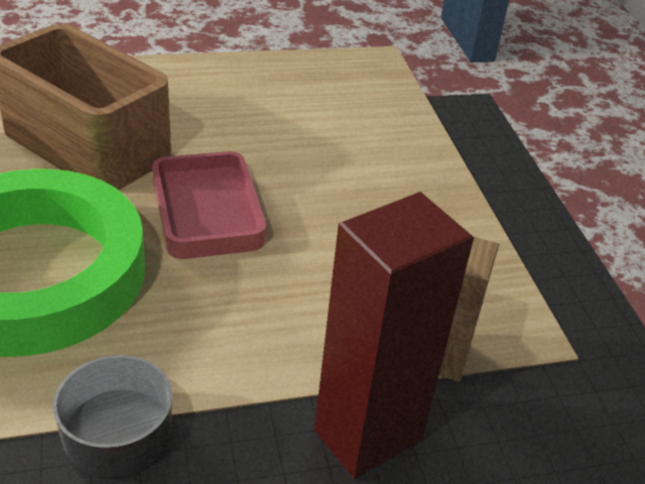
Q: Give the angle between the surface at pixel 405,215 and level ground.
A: 0°
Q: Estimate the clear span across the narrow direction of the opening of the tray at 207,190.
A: 4.6 centimeters
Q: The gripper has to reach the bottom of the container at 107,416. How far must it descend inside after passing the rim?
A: 2.0 centimeters
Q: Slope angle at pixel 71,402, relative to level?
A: 87°
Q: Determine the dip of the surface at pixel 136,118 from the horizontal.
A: 90°
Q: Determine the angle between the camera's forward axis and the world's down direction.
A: 49°
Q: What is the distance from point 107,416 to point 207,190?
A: 16.1 centimeters
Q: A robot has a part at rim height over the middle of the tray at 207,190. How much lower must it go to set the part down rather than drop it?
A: 0.9 centimeters
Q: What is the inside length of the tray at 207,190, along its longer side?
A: 6.9 centimeters
